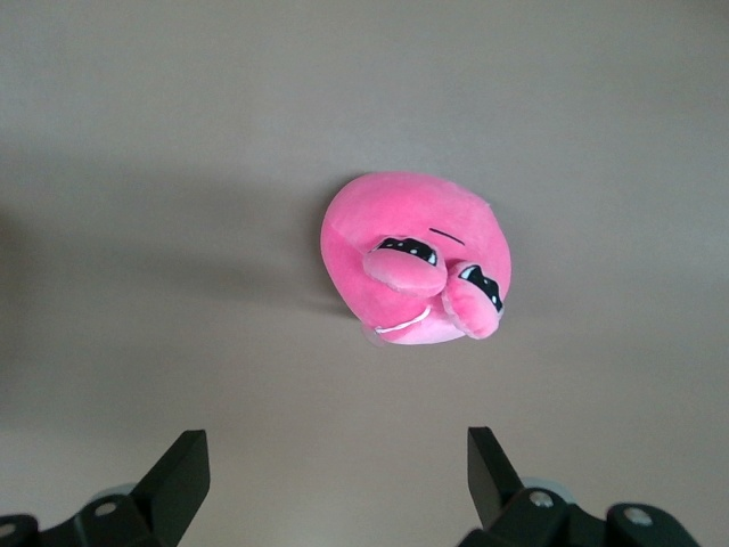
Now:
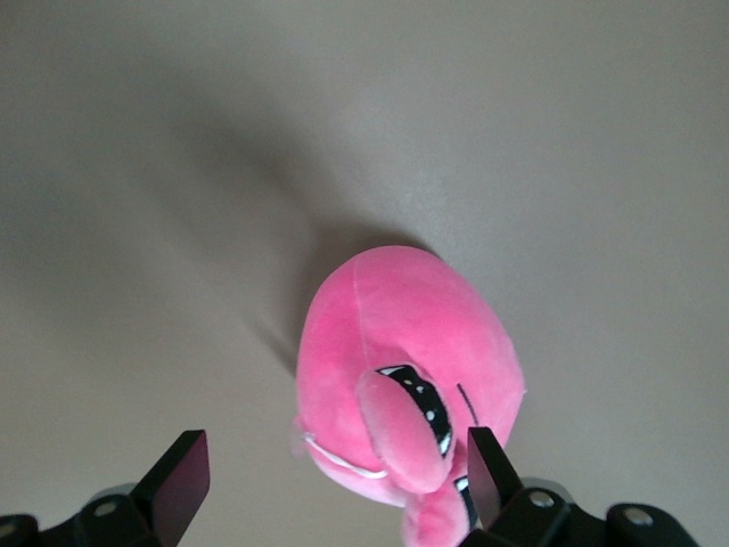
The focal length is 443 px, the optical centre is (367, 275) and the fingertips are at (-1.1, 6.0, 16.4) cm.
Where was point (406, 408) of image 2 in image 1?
[392, 255]
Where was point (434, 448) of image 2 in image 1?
[424, 263]
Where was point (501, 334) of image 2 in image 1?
[440, 182]
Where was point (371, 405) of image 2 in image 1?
[373, 268]
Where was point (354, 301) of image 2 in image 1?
[338, 233]
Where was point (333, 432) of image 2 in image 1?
[385, 313]
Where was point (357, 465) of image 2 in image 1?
[411, 319]
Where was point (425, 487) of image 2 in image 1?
[432, 285]
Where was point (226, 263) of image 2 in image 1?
[264, 283]
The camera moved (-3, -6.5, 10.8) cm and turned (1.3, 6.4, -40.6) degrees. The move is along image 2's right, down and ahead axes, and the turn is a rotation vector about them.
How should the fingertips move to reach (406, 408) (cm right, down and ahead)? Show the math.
In image 1: (392, 255)
Lens distortion: small
Without the rotation = (392, 255) rotated by (-1.3, -6.4, 40.6) degrees = (350, 269)
Disparity in y = 269 - 408 = -139 px
Pixels from centre = 269 - 275 = -6 px
Depth = (focal length * move down - pixels from centre * move ahead) / disparity = (443 * (-6.5) - (-6) * 10.8) / (-139) = (-2879.5 - (-64.8)) / (-139) = -2814.7 / (-139) = 20.2 cm
Right of the camera = (x - centre x) * depth / focal length = (406 - 367) * 20.2 / 443 = 1.8 cm
Down from the camera = (y - centre y) * depth / focal length = (408 - 275) * 20.2 / 443 = 6.1 cm
Offset = (right, down, depth) - fingertips = (1.8, 6.1, 20.2) - (-1.1, 6.0, 16.4) = (2.9, 0.1, 3.8) cm
Would the fingertips close on that exact spot? no
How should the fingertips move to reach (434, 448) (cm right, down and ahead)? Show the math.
In image 1: (424, 263)
Lens distortion: small
Without the rotation = (424, 263) rotated by (-1.3, -6.4, 40.6) degrees = (369, 295)
Disparity in y = 295 - 448 = -153 px
Pixels from centre = 295 - 275 = 20 px
Depth = (focal length * move down - pixels from centre * move ahead) / disparity = (443 * (-6.5) - 20 * 10.8) / (-153) = (-2879.5 - 216) / (-153) = -3095.5 / (-153) = 20.2 cm
Right of the camera = (x - centre x) * depth / focal length = (434 - 367) * 20.2 / 443 = 3.1 cm
Down from the camera = (y - centre y) * depth / focal length = (448 - 275) * 20.2 / 443 = 7.9 cm
Offset = (right, down, depth) - fingertips = (3.1, 7.9, 20.2) - (-1.1, 6.0, 16.4) = (4.2, 1.9, 3.8) cm
Would the fingertips close on that exact spot? no
